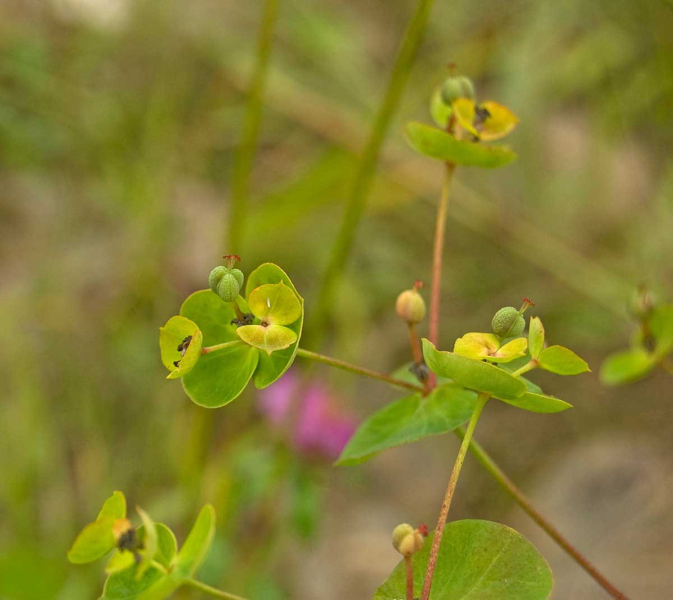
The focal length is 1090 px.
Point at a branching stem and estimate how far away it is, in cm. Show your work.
Location: (357, 369)
Edge pixels: (296, 350), (424, 390)
Span in the image = sqrt((424 - 296)^2 + (390 - 350)^2) = 134 px
True span ≈ 1.4 cm
Depth = focal length * true span / span in the image = 1090 * 1.4 / 134 = 11.4 cm
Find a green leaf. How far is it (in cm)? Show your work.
Location: (409, 421)
Edge pixels: (336, 461), (475, 394)
Span in the image = sqrt((475 - 336)^2 + (461 - 394)^2) = 154 px
True span ≈ 1.7 cm
Depth = focal length * true span / span in the image = 1090 * 1.7 / 154 = 12.0 cm
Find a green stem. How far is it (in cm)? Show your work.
Location: (439, 254)
Edge pixels: (433, 343), (447, 162)
Span in the image = sqrt((447 - 433)^2 + (343 - 162)^2) = 182 px
True span ≈ 2.1 cm
Depth = focal length * true span / span in the image = 1090 * 2.1 / 182 = 12.6 cm
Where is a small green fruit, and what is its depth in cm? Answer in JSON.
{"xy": [226, 280], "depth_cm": 10.8}
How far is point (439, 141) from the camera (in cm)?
12.7
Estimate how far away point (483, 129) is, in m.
0.13
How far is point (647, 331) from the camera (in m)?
0.15
